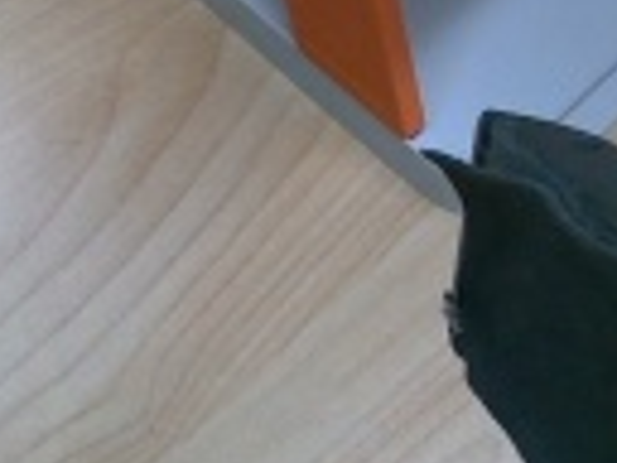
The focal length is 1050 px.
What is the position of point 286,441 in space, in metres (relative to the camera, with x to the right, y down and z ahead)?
(-0.006, 0.047, 0.240)

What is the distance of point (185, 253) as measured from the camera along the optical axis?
254 mm

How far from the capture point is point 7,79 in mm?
264

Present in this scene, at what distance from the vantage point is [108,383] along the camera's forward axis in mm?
236

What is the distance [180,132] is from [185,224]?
0.087 ft

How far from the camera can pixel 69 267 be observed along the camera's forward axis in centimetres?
24.5

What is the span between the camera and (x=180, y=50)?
280 millimetres

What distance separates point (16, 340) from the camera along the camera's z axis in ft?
0.769

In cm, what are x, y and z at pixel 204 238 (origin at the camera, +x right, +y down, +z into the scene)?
(-2.6, 0.2, 25.7)

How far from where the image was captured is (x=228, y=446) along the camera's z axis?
0.236 m

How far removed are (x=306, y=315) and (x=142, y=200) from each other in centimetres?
4.9

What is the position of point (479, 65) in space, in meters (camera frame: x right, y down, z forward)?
(0.043, -0.044, 0.291)

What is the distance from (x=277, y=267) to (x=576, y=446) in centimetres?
16.6

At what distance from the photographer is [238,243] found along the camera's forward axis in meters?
0.259

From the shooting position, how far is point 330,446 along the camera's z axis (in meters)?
0.242
